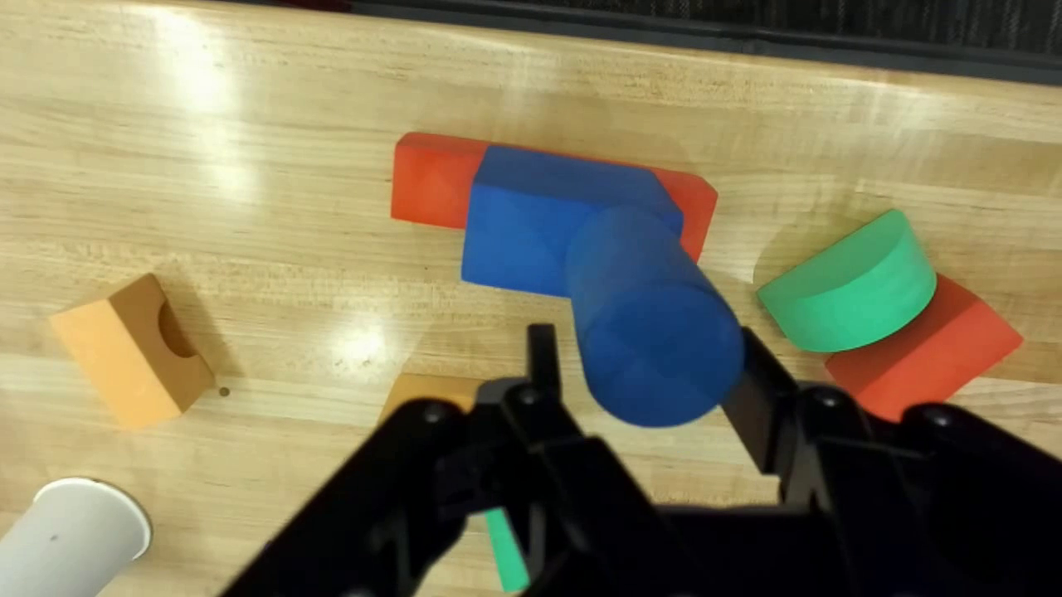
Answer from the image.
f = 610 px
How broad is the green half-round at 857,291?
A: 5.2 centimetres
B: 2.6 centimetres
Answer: A
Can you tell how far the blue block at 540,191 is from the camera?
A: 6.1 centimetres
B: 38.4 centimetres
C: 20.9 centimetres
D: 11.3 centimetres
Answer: C
